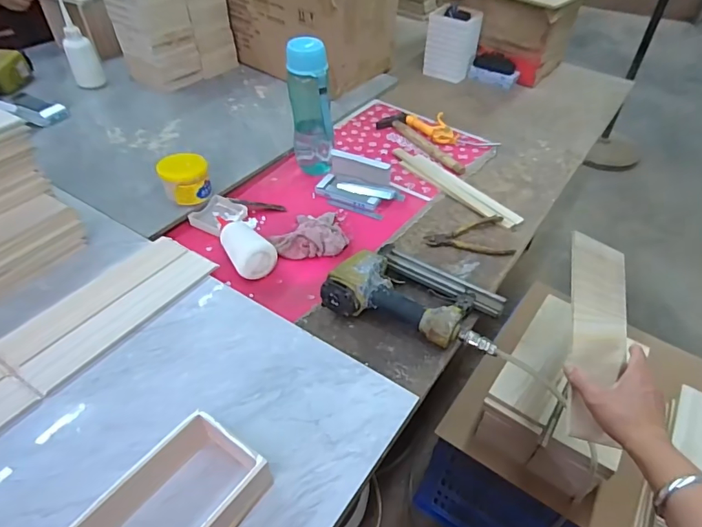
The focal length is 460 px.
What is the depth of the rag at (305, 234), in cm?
77.5
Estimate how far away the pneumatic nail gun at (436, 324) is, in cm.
66.9
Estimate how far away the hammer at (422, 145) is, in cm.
99.9
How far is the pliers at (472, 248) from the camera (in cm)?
80.2
